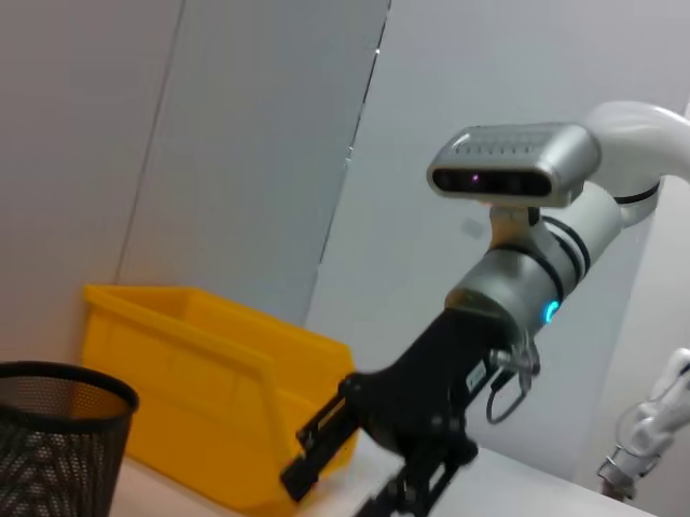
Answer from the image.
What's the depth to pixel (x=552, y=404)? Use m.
0.828
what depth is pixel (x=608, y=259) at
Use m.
0.809
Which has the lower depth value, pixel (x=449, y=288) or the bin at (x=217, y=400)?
bin at (x=217, y=400)
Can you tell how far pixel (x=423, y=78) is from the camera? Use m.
0.890
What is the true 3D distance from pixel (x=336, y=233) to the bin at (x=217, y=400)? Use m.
0.477
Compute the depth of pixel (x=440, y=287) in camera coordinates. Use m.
0.879
